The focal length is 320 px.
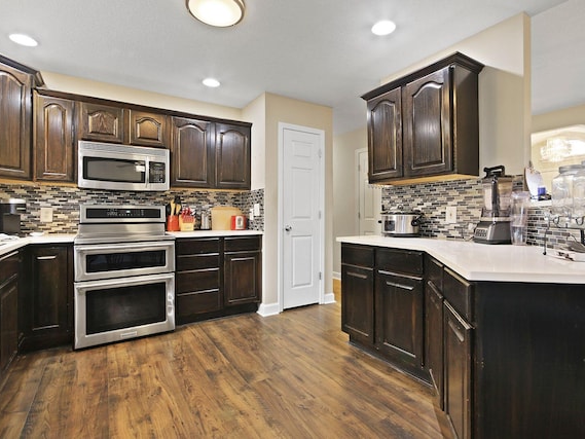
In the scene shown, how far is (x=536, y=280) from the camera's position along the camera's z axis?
1125mm

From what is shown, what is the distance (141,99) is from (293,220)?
215cm

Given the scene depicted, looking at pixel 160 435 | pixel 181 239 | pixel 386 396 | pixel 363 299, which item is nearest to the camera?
pixel 160 435

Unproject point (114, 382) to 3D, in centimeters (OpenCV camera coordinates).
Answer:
(-116, 107, 216)

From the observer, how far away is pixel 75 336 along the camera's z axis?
2.70 metres

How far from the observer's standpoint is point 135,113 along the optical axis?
3.35 metres

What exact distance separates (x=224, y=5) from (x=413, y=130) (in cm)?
160

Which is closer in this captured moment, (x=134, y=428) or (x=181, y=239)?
(x=134, y=428)

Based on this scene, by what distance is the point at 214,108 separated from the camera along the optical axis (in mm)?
4071

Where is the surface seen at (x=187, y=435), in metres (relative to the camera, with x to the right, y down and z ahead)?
(-0.52, 1.08, 1.63)

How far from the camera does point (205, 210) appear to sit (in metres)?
4.01

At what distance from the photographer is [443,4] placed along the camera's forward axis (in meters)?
2.08

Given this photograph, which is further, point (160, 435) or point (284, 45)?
point (284, 45)

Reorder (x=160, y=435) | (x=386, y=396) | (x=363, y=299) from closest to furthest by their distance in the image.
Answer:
(x=160, y=435)
(x=386, y=396)
(x=363, y=299)

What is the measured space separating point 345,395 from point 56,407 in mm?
1674

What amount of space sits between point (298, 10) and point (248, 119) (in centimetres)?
195

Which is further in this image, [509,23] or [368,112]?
[368,112]

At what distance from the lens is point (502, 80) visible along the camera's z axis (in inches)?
88.3

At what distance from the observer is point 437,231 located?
267cm

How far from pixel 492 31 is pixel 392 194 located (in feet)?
4.89

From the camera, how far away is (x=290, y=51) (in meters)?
2.75

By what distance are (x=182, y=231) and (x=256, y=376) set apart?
196cm

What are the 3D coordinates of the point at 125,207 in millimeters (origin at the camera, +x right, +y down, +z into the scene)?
(-1563, -116, 3102)
